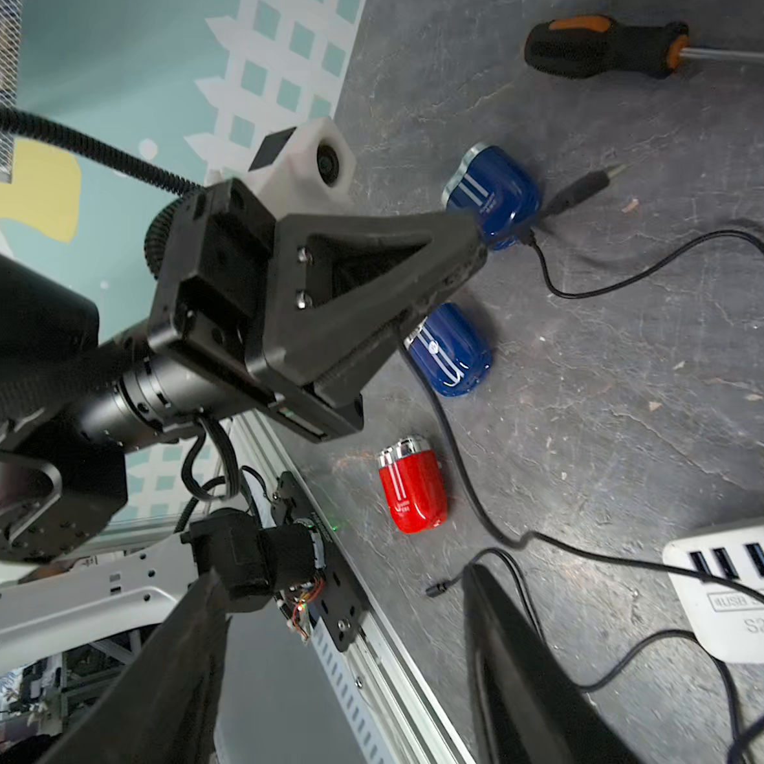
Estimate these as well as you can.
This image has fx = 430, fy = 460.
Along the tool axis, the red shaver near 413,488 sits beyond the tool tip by 21.2 cm.
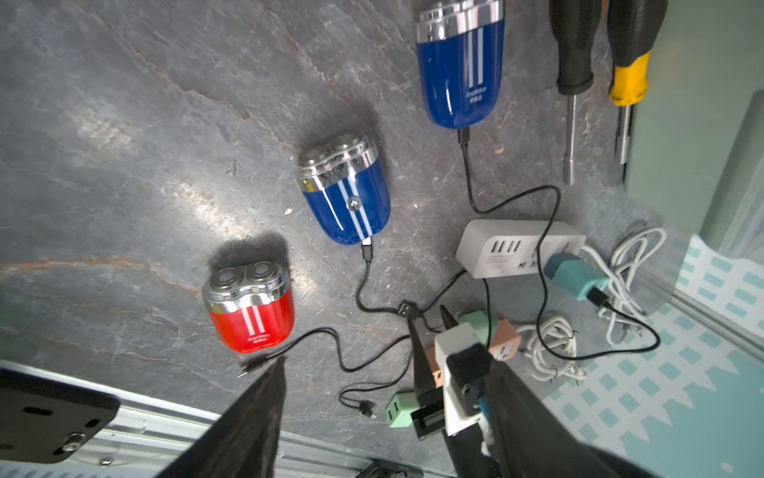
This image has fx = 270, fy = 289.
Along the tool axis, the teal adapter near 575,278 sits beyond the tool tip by 16.8 cm.
